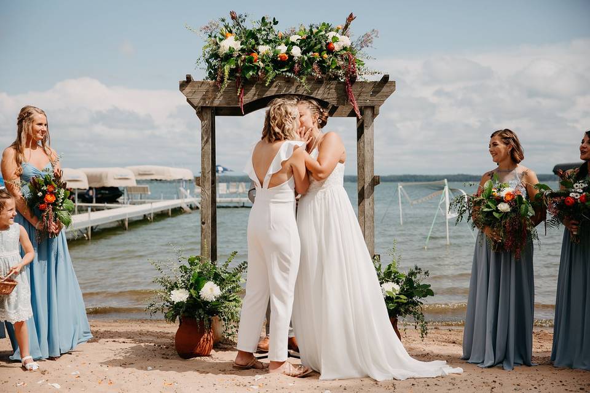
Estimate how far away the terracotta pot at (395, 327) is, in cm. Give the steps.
Edges: (395, 317), (399, 340)
Real size ≈ 21.6 cm
Apparent size = sqrt((399 - 395)^2 + (340 - 317)^2) = 23 px
Focal length ≈ 500 px
Distance = focal length * real size / apparent size = 500 * 21.6 / 23 = 469.6 cm
